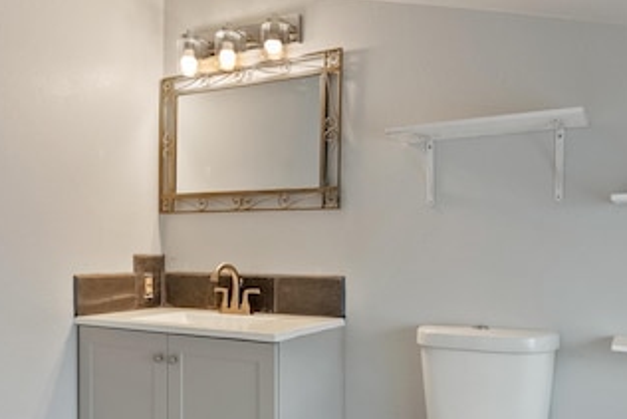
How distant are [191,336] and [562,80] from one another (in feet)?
4.71

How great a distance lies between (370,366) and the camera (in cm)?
211

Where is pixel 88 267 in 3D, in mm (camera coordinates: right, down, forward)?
(-856, 228, 2308)

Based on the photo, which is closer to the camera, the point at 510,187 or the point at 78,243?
the point at 510,187

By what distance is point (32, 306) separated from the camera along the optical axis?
210cm

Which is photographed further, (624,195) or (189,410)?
(189,410)

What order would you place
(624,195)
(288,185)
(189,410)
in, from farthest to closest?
(288,185) > (189,410) > (624,195)

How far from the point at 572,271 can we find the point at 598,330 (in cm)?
19

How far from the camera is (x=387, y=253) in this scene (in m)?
2.11

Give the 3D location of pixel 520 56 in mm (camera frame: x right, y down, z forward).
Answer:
(669, -482, 1928)

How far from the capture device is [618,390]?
171 centimetres

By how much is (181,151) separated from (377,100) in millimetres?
921

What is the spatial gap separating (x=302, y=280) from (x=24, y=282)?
97cm

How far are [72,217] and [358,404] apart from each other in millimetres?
1262

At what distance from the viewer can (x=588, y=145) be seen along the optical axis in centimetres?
180

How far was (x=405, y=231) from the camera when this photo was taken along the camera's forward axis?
2.08m

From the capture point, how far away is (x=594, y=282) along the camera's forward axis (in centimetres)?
176

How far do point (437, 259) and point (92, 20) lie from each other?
159 centimetres

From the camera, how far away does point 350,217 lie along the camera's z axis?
220cm

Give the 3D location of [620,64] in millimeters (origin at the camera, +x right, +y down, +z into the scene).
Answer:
(912, -424, 1770)

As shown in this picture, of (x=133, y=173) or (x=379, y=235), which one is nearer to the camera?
(x=379, y=235)

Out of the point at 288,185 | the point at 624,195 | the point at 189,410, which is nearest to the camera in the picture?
the point at 624,195

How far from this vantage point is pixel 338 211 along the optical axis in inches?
87.6
